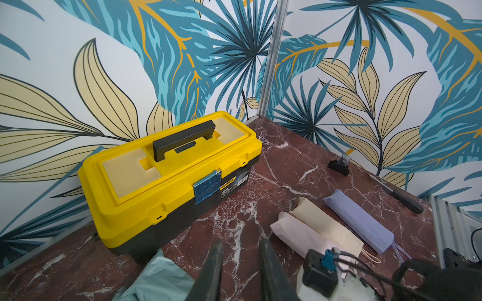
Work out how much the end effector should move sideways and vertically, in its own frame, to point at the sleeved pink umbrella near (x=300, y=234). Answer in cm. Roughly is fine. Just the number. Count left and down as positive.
-14, 26
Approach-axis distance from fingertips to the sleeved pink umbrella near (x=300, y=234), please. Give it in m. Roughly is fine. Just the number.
0.21
